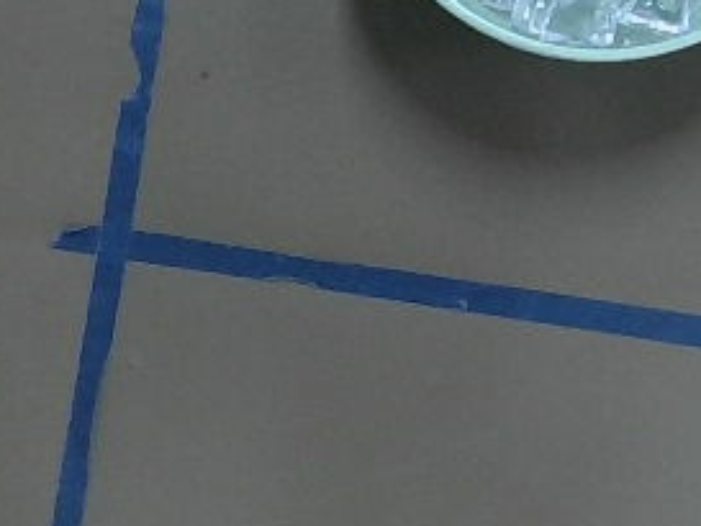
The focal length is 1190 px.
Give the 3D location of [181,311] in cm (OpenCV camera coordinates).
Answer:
(-5.3, 1.5, 38.8)

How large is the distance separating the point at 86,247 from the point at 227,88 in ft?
0.223

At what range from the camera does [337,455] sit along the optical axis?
381 mm

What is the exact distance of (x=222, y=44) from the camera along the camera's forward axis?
1.256 feet

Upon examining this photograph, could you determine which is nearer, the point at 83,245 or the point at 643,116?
the point at 643,116

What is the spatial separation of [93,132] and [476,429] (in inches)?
6.07

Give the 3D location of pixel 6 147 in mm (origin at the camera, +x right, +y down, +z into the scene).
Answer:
(-109, -38, 396)

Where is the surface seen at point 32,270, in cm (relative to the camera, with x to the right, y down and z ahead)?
(-10.0, 0.2, 39.6)

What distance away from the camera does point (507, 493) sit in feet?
1.219

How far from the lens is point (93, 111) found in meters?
0.391

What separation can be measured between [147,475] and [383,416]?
0.254 ft

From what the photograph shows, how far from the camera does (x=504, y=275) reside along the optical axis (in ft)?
1.212

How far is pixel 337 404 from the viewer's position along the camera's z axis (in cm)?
38.0

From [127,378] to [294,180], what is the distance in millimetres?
82

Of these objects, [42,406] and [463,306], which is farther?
[42,406]

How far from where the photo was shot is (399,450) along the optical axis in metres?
0.377

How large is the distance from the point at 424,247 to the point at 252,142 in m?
0.064

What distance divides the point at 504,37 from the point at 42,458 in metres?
0.202

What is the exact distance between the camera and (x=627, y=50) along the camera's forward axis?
30.6cm

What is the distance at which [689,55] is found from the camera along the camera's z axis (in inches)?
14.07
